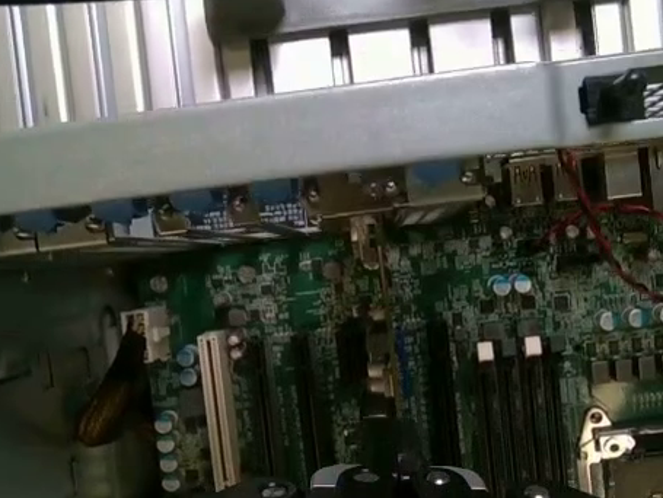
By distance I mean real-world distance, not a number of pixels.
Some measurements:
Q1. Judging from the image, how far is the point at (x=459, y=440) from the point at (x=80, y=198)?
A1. 20.4 cm

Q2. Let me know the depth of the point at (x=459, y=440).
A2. 25.6 cm

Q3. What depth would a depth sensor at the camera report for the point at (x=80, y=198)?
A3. 11.4 cm

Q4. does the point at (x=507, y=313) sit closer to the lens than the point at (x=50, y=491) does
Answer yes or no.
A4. no

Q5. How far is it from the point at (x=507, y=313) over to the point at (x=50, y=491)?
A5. 19.6 cm

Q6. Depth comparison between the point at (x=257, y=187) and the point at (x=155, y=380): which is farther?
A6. the point at (x=155, y=380)

